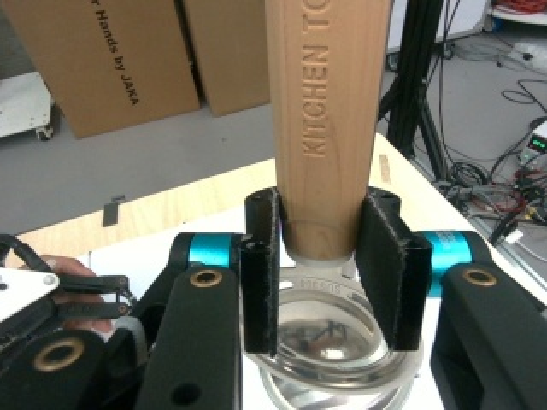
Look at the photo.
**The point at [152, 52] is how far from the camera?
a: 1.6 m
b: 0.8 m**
a

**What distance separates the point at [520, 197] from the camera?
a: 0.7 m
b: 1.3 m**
b

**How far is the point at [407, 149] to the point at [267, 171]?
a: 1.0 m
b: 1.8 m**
a

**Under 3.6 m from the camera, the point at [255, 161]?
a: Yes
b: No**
a

